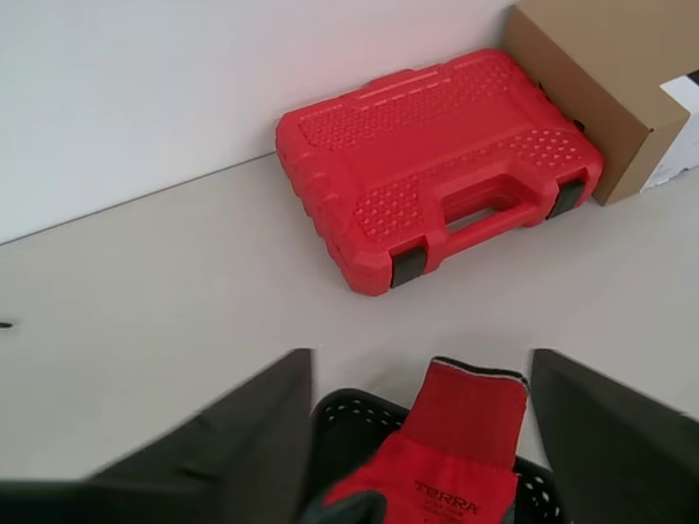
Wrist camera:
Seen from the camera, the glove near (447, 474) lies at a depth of 14 inches.
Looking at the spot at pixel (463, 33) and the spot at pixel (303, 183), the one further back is the spot at pixel (463, 33).
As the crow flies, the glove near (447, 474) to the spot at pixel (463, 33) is 18 inches.
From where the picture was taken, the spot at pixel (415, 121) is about 20 inches away.
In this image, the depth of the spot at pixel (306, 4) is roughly 19 inches.
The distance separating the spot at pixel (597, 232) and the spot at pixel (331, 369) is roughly 12 inches.
